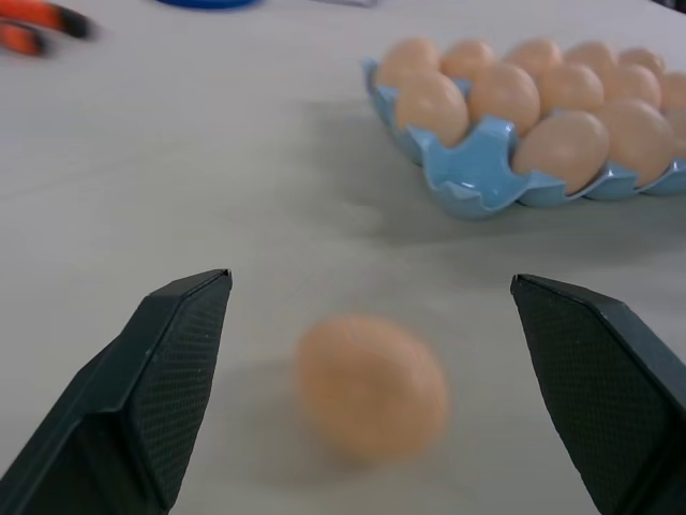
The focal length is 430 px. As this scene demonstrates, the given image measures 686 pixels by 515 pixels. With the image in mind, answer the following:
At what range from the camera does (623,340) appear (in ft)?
0.216

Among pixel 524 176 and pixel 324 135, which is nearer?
pixel 524 176

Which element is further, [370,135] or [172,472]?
[370,135]

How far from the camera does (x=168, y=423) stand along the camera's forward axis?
6.7 centimetres

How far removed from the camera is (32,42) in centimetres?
29.9

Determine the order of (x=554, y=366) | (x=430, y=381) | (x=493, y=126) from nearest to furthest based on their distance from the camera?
(x=554, y=366), (x=430, y=381), (x=493, y=126)

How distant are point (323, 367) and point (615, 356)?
7.9 centimetres

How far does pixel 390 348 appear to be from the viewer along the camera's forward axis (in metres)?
0.124

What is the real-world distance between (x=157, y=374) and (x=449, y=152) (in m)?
0.183

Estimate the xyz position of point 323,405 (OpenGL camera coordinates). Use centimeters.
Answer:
(-0.5, -4.3, -12.5)

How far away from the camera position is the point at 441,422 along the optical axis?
129mm

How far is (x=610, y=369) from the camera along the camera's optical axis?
0.221 ft

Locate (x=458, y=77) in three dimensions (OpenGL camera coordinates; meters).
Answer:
(0.071, 0.111, -0.255)

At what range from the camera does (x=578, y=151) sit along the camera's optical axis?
0.691ft

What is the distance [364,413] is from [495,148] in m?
0.150

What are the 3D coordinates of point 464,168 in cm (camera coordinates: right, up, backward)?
(6.2, 4.6, -21.4)

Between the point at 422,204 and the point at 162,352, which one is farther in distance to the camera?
the point at 422,204

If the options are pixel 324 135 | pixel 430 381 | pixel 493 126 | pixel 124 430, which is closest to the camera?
pixel 124 430

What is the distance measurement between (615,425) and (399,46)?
240 millimetres

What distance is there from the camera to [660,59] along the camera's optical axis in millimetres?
276

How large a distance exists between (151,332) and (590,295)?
0.255ft

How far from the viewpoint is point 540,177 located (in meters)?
0.210

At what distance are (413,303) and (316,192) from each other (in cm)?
8.5
